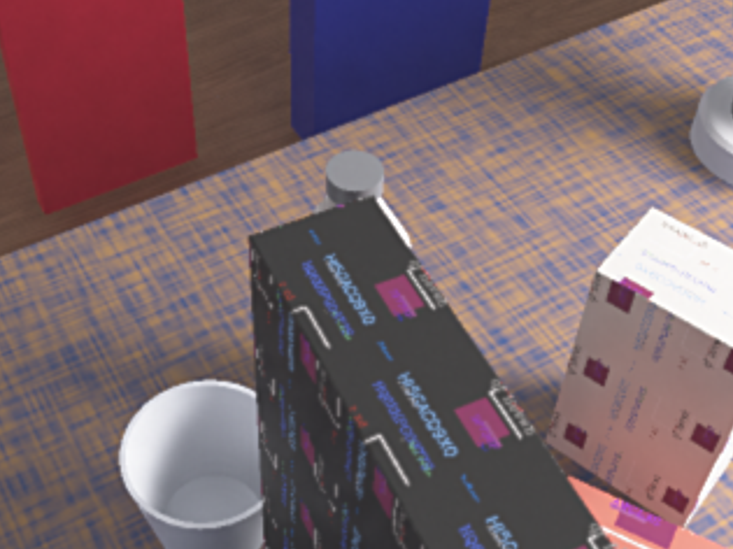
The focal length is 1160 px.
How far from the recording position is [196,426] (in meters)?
0.669

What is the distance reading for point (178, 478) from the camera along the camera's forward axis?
2.250 ft

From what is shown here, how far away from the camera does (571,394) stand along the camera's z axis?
0.682 m

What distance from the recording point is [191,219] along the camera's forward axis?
2.748ft

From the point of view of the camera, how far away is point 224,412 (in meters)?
0.664

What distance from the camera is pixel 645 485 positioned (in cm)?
69.0
